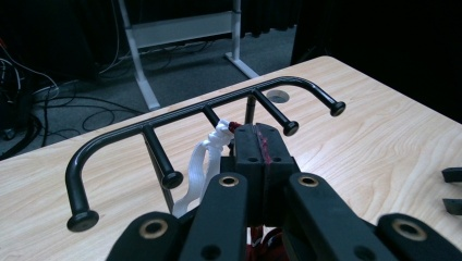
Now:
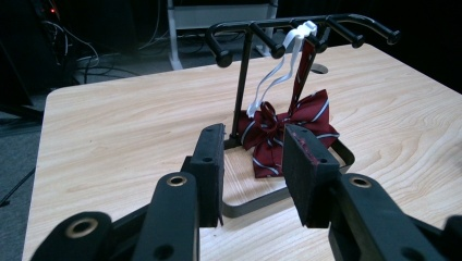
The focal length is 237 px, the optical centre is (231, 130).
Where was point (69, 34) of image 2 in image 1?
[20, 66]
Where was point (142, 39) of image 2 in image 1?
[104, 61]
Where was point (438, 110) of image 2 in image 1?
[408, 132]
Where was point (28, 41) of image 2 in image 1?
out of view
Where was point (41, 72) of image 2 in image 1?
out of view
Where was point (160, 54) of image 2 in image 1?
[126, 75]
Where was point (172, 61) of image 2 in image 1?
[139, 81]
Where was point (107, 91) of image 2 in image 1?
[30, 167]
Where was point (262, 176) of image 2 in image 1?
out of view
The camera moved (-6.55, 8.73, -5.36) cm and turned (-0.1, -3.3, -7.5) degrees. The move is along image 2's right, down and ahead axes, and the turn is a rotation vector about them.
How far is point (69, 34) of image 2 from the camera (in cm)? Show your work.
Same point in image 1: (20, 66)
Lens distortion: small
Without the rotation = (20, 66) rotated by (0.1, 3.3, 7.5) degrees = (53, 44)
Parallax in x = 53 - 69 = -16 px
Pixels from centre = 53 - 231 = -178 px
Depth = (focal length * move right - pixels from centre * move ahead) / parallax = (237 * (-6.55) - (-178) * (-5.36)) / (-16) = (-1552.35 - 954.08) / (-16) = -2506.43 / (-16) = 156.7 cm
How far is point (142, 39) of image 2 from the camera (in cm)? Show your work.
Same point in image 1: (104, 61)
Lens distortion: small
Without the rotation = (104, 61) rotated by (0.1, 3.3, 7.5) degrees = (131, 48)
Parallax in x = 131 - 142 = -11 px
Pixels from centre = 131 - 231 = -100 px
Depth = (focal length * move right - pixels from centre * move ahead) / parallax = (237 * (-6.55) - (-100) * (-5.36)) / (-11) = (-1552.35 - 536) / (-11) = -2088.35 / (-11) = 189.8 cm
